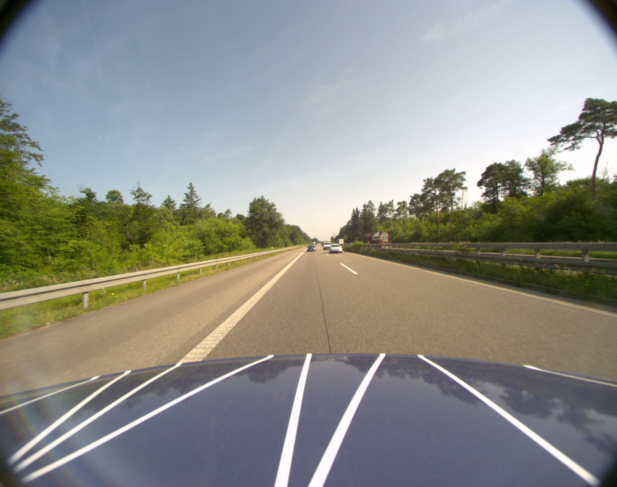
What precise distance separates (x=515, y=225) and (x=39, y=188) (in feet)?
202

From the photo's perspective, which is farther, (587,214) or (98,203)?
(98,203)

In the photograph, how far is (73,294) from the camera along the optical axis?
5.44 meters

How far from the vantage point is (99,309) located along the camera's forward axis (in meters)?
5.83

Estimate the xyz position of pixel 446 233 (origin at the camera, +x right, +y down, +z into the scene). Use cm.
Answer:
(3520, -326, 5570)

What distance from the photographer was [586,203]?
25200 millimetres

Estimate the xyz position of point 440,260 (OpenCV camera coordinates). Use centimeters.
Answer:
(770, 88, 1272)

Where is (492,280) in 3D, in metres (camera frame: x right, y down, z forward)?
(6.84, 1.29, 8.10)

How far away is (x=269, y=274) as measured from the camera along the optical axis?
12.3m

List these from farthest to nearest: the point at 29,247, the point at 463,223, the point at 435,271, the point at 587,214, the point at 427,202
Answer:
the point at 427,202, the point at 463,223, the point at 587,214, the point at 29,247, the point at 435,271

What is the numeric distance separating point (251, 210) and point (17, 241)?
53707mm

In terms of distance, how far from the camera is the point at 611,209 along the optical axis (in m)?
22.0

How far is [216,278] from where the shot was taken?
37.7ft

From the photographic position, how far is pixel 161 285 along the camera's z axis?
8.55m

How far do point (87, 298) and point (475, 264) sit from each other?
48.9ft

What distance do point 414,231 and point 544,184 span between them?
97.7 ft

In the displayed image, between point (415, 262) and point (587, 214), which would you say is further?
point (587, 214)

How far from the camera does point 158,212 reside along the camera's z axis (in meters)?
58.3

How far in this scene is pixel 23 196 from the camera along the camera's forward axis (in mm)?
18145

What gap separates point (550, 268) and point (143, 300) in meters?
13.1

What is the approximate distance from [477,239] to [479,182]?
17920mm

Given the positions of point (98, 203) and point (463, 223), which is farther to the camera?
point (463, 223)

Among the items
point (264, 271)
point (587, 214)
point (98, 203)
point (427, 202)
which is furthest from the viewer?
point (427, 202)
